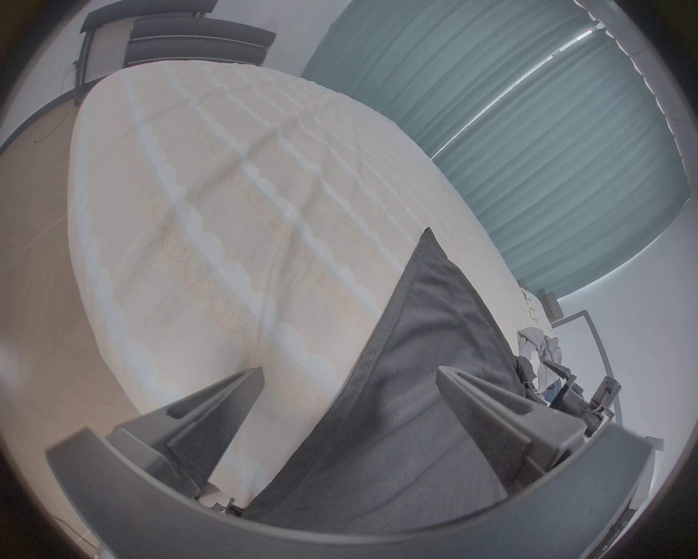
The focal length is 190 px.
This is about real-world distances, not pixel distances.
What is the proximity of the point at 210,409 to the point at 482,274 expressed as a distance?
60.8 cm

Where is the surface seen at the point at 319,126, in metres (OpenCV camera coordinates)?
(-0.052, -0.286, 0.289)

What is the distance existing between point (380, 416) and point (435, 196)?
1.935 feet

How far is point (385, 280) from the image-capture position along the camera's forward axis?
19.6 centimetres

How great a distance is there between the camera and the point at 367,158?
333mm

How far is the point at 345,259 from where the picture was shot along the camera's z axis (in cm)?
17.5

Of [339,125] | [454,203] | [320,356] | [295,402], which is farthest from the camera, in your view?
[454,203]

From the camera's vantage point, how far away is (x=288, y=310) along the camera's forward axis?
12.3cm

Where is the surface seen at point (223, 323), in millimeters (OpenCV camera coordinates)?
(-72, 25, 96)

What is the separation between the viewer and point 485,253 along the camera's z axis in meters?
0.632

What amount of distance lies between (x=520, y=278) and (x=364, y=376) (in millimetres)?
1982

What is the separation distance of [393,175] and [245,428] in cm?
44.9

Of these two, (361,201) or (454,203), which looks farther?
(454,203)

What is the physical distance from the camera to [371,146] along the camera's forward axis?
15.26 inches

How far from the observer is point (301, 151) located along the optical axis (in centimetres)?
21.4

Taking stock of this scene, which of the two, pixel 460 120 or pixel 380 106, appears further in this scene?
pixel 380 106

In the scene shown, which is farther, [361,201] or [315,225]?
[361,201]

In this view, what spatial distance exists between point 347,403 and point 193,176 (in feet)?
0.681

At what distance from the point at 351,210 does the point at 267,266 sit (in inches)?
5.14

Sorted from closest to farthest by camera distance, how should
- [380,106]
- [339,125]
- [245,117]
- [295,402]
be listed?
[295,402]
[245,117]
[339,125]
[380,106]

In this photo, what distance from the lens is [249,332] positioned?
103 mm

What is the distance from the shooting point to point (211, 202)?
0.389 feet

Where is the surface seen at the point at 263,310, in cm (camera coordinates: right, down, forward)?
(-5.4, 2.0, 11.3)
